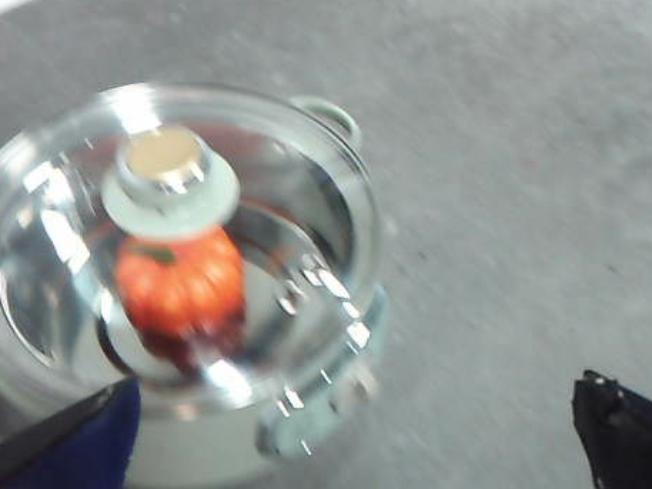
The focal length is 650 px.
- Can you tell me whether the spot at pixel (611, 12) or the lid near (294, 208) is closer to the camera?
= lid near (294, 208)
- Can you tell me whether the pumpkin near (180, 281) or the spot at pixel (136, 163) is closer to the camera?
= spot at pixel (136, 163)
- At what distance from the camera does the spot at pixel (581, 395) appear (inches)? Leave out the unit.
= 5.1
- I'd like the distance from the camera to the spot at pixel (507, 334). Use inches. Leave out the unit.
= 19.7
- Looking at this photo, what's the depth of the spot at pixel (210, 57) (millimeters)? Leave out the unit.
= 694
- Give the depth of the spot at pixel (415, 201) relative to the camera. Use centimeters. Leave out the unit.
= 58.1
